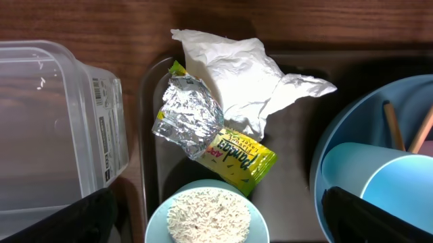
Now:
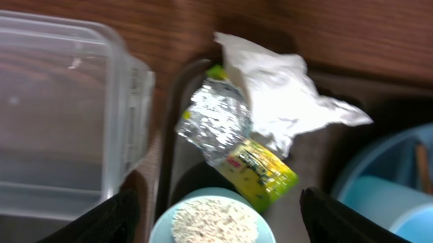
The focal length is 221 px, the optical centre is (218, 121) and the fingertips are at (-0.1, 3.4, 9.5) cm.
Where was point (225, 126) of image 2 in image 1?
[200, 119]
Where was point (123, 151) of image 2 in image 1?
[98, 160]
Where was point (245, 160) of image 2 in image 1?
[225, 148]
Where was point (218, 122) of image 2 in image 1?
[192, 116]
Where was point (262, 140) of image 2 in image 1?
[238, 126]
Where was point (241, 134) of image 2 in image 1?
[216, 124]
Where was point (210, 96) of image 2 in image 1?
[179, 93]
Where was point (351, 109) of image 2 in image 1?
[317, 81]
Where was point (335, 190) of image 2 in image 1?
[315, 161]
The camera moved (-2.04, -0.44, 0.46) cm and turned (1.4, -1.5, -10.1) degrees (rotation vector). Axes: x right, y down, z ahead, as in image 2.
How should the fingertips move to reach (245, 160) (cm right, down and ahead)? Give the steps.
Same point in image 1: (225, 148)
Lens distortion: small
With the camera's turn undone = (225, 148) rotated by (-1.4, 1.5, 10.1) degrees = (225, 155)
Parallax in x = 225 - 245 = -20 px
Pixels from centre = 225 - 218 = 7 px
Depth = (focal length × move right - pixels from centre × move ahead) / parallax = (221 × (-2.04) - 7 × 0.46) / (-20) = (-450.84 - 3.22) / (-20) = -454.06 / (-20) = 22.7 cm
Right of the camera = (x - centre x) × depth / focal length = (245 - 218) × 22.7 / 221 = 2.8 cm
Down from the camera = (y - centre y) × depth / focal length = (160 - 121) × 22.7 / 221 = 4.0 cm
Offset = (right, down, depth) - fingertips = (2.8, 4.0, 22.7) - (-0.1, 3.4, 9.5) = (2.9, 0.6, 13.2) cm
Would closing now pinch that exact spot? no
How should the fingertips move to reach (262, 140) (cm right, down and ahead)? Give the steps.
Same point in image 1: (238, 126)
Lens distortion: small
With the camera's turn undone = (238, 126) rotated by (-1.4, 1.5, 10.1) degrees = (242, 135)
Parallax in x = 242 - 262 = -20 px
Pixels from centre = 242 - 218 = 24 px
Depth = (focal length × move right - pixels from centre × move ahead) / parallax = (221 × (-2.04) - 24 × 0.46) / (-20) = (-450.84 - 11.04) / (-20) = -461.88 / (-20) = 23.1 cm
Right of the camera = (x - centre x) × depth / focal length = (262 - 218) × 23.1 / 221 = 4.6 cm
Down from the camera = (y - centre y) × depth / focal length = (140 - 121) × 23.1 / 221 = 2.0 cm
Offset = (right, down, depth) - fingertips = (4.6, 2.0, 23.1) - (-0.1, 3.4, 9.5) = (4.7, -1.4, 13.6) cm
Would closing now pinch that exact spot? no
